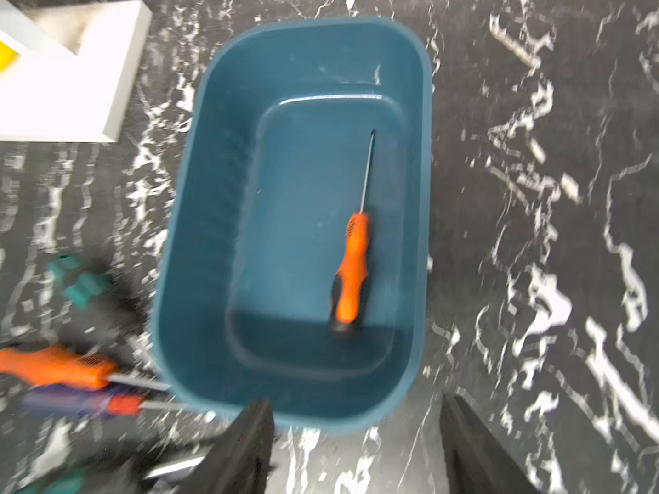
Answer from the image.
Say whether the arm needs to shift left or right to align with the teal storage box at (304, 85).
Confirmed: left.
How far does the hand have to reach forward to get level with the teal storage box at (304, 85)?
Around 9.7 in to go.
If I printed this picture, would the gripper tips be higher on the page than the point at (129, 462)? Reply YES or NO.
YES.
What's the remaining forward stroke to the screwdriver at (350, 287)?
4.7 in more.
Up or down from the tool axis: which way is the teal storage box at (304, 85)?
Move up.
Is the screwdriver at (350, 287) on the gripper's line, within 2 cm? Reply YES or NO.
NO
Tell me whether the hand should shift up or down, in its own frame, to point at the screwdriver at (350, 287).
Go down.
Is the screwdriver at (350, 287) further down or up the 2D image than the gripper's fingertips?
In the 2D image, the screwdriver at (350, 287) appears further up.
